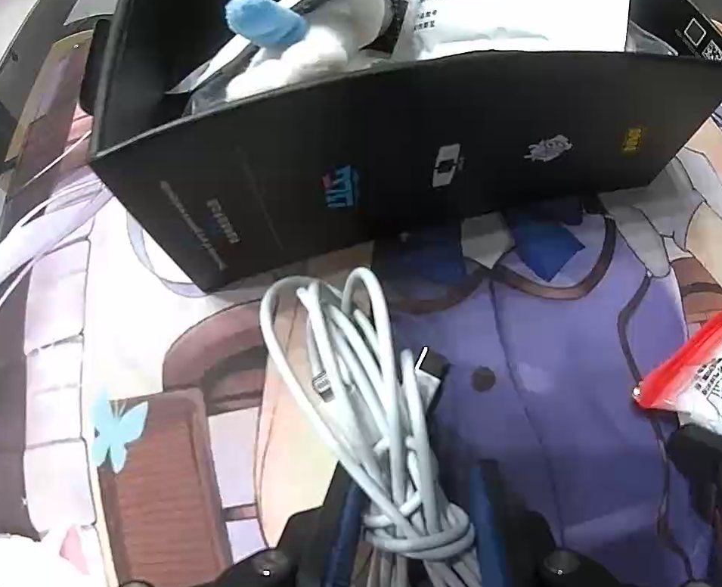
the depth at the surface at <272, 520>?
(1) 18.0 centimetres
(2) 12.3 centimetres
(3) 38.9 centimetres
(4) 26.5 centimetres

(2)

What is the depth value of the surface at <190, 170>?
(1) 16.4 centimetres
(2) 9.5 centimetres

(2)

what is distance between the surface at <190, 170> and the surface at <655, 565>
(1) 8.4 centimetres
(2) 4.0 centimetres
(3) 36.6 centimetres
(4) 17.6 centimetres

(4)

